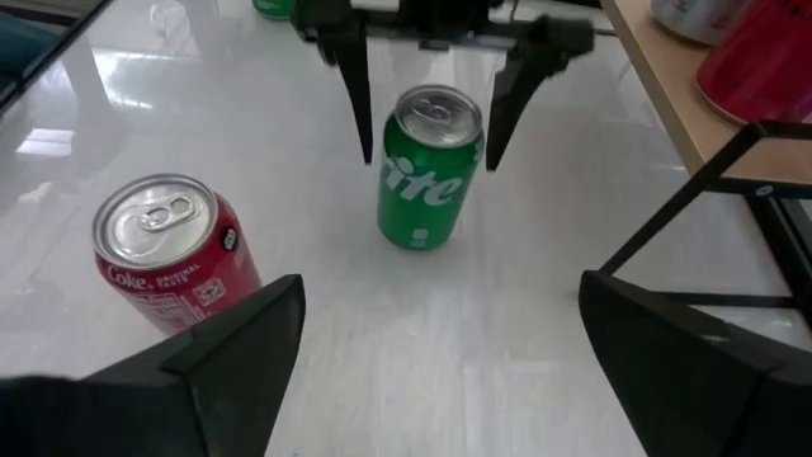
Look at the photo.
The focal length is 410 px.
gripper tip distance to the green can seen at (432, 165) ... 155 millimeters.
